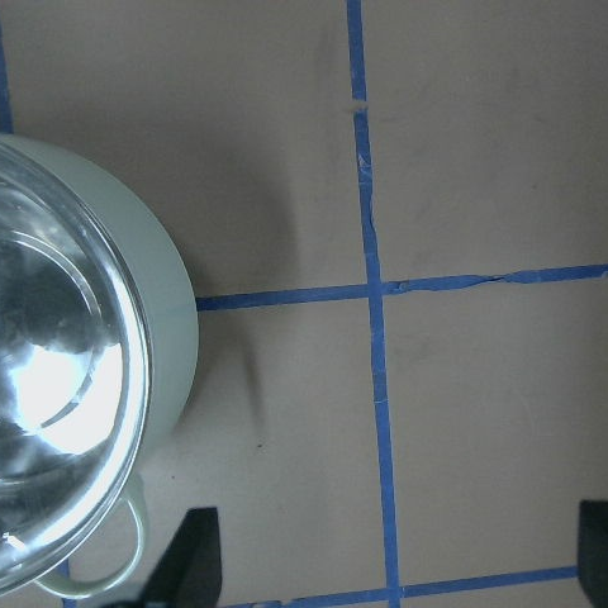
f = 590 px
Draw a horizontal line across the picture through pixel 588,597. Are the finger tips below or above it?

above

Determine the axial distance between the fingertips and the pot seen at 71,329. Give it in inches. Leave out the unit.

8.7

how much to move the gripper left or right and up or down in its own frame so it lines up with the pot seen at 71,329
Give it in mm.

193 to the left; 21 up

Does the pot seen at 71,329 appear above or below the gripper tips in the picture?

above

